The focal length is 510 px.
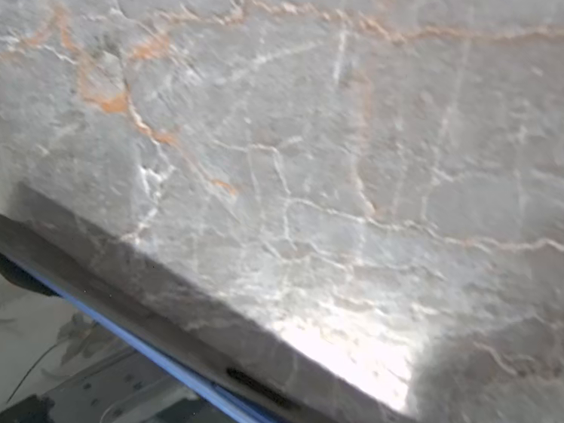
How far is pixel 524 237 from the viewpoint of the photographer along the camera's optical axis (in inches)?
3.49

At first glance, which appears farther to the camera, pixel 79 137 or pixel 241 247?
pixel 79 137

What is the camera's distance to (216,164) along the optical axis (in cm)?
12.2

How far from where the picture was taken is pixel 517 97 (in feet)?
0.283

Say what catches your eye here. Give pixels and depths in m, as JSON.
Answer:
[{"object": "dark phone case", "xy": [154, 321], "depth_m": 0.135}]

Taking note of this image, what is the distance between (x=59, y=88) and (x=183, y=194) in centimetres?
4.4

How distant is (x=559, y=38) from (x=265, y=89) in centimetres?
6.0

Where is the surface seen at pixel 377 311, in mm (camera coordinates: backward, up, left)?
(-107, -20, -21)

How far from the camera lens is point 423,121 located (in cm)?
9.6

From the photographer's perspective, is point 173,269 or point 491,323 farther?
point 173,269

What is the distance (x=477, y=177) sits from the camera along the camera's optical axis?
0.301 feet

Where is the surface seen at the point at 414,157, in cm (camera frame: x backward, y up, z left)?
(-9.8, 1.0, -2.7)

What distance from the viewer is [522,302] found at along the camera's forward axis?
9.1 cm

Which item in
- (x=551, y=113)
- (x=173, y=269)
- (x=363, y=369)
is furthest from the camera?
(x=173, y=269)

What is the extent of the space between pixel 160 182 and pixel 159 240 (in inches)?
0.53

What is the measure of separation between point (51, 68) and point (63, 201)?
32mm

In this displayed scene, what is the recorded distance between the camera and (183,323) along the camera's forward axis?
0.134 metres

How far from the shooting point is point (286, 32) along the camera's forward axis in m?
0.108
